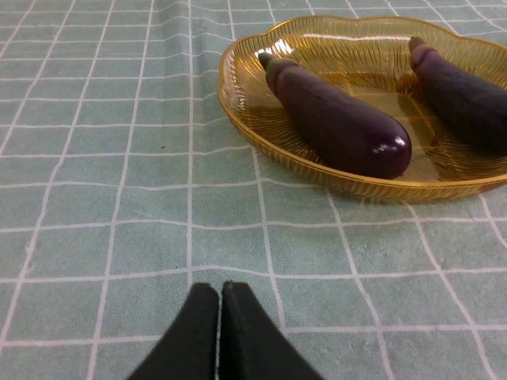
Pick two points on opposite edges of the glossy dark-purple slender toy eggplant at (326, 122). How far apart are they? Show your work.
Actual size ≈ 4.5 cm
Opposite edges: (312, 147), (344, 91)
Apparent size = √((344 − 312)² + (147 − 91)²) = 64 px
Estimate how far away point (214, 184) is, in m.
0.325
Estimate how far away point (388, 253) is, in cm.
28.3
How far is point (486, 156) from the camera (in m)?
0.344
